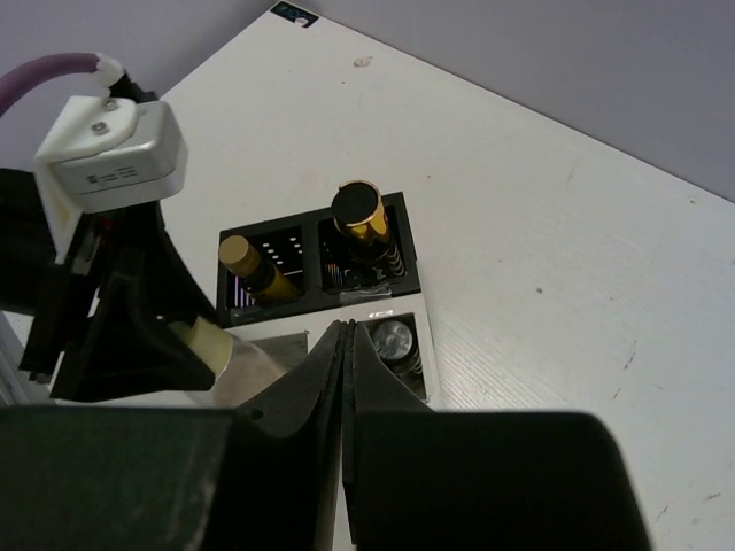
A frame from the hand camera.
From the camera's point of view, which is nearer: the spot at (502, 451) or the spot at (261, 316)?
the spot at (502, 451)

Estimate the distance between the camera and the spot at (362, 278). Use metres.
0.417 metres

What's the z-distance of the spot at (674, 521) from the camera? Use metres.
0.381 metres

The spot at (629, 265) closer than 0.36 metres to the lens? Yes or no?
no

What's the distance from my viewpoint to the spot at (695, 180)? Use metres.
0.511 metres

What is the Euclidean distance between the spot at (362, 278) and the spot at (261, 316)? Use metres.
0.097 metres

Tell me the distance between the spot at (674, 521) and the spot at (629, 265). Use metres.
0.248 metres

